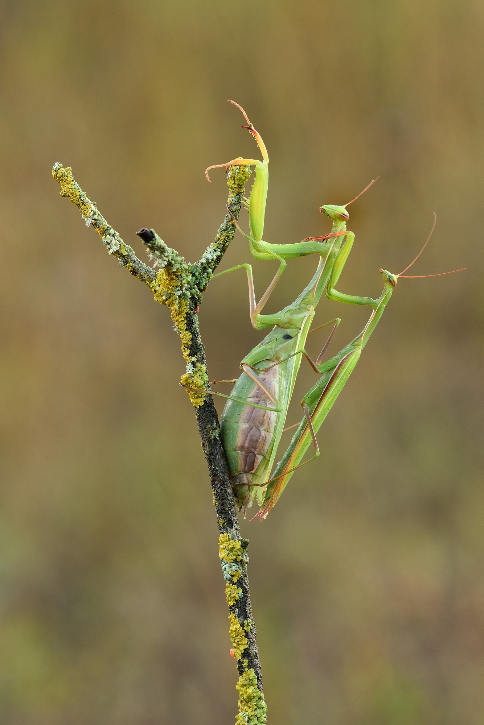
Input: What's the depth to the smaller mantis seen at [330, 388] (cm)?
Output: 16.6 centimeters
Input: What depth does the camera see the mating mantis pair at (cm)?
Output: 16.5 centimeters
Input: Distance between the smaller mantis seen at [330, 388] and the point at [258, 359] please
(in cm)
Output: 1.8 centimeters
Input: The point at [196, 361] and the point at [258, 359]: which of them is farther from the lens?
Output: the point at [258, 359]
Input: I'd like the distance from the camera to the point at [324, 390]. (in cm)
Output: 16.6 centimeters
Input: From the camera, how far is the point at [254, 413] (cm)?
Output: 15.2 centimeters
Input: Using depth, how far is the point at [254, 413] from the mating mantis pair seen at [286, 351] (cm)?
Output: 2.1 centimeters
